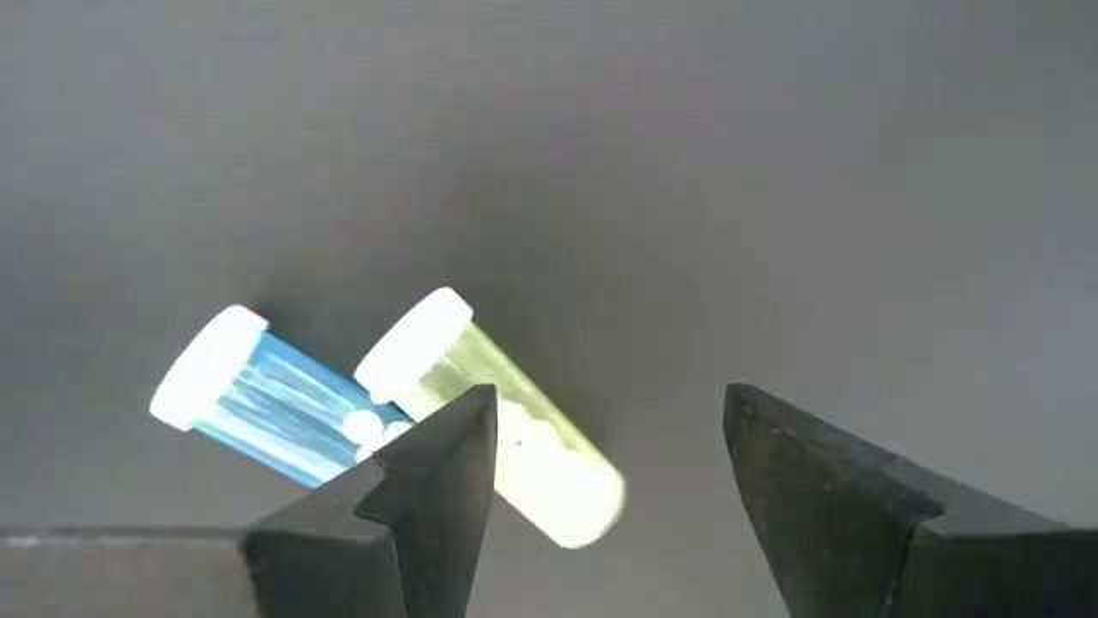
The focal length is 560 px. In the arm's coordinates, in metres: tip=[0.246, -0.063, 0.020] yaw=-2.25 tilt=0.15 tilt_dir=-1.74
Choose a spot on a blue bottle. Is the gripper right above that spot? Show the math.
Blue bottle: at (258, 399)
Spot straight below the gripper: (576, 354)
Error right in the image ≈ -0.070 m
Error up in the image ≈ 0.000 m
Image right, in the arm's axes = (cos(yaw), sin(yaw)) = (cos(-2.25), sin(-2.25)) = (-0.628, -0.778)
Image up, in the arm's axes = (-sin(yaw), cos(yaw)) = (0.778, -0.628)
Move = error right × image right + error up × image up = -0.070 × (-0.628, -0.778) + 0.000 × (0.778, -0.628) = (0.044, 0.054) m
Goal = tip + move = (0.246, -0.063) + (0.044, 0.054) = (0.290, -0.009) m
Distance to move = √(0.044² + 0.054²) = 0.070 m
Lined up (within 0.02 m)? 0.070 ≥ 0.02, so no
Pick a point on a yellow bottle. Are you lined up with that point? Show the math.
Yellow bottle: at (513, 450)
Spot straight below the gripper: (576, 354)
Error right in the image ≈ -0.017 m
Error up in the image ≈ -0.016 m
Image right, in the arm's axes = (cos(yaw), sin(yaw)) = (cos(-2.25), sin(-2.25)) = (-0.628, -0.778)
Image up, in the arm's axes = (-sin(yaw), cos(yaw)) = (0.778, -0.628)
Move = error right × image right + error up × image up = -0.017 × (-0.628, -0.778) + (-0.016) × (0.778, -0.628) = (-0.002, 0.023) m
Goal = tip + move = (0.246, -0.063) + (-0.002, 0.023) = (0.244, -0.040) m
Distance to move = √((-0.002)² + 0.023²) = 0.023 m
Lined up (within 0.02 m)? 0.023 ≥ 0.02, so no
